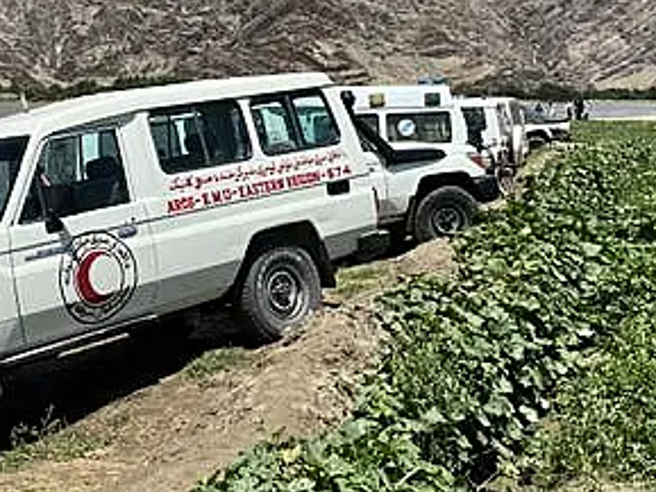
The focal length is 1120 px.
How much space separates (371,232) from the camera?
11.1 metres

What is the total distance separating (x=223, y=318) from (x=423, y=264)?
293 centimetres

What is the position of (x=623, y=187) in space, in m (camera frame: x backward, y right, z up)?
(-19.22, 4.81, 1.00)

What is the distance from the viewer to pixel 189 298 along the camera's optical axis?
30.9ft

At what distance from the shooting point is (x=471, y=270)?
9699 mm

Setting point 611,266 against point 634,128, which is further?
point 634,128

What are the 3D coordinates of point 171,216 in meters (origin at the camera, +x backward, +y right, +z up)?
(-9.17, -1.29, 0.24)

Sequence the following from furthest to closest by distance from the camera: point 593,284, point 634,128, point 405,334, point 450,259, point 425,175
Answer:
point 634,128 → point 425,175 → point 450,259 → point 593,284 → point 405,334

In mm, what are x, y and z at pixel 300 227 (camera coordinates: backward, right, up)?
(-10411, -256, 170)

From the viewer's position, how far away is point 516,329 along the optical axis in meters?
8.17

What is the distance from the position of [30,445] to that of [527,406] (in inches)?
137

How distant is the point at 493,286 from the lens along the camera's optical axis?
8.92m

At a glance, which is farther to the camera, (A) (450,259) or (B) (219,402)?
(A) (450,259)

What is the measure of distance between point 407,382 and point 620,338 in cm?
277

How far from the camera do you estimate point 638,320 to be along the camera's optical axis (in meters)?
9.42

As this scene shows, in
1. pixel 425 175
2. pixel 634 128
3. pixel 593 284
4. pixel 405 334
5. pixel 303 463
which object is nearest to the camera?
pixel 303 463

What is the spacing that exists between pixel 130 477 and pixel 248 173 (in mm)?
3493

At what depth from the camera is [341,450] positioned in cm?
529

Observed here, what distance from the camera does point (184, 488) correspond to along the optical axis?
6.40 metres

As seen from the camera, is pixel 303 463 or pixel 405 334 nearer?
pixel 303 463

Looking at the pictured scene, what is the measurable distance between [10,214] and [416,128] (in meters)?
10.7

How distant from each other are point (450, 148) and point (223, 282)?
7.18 meters

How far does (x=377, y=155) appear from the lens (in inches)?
555
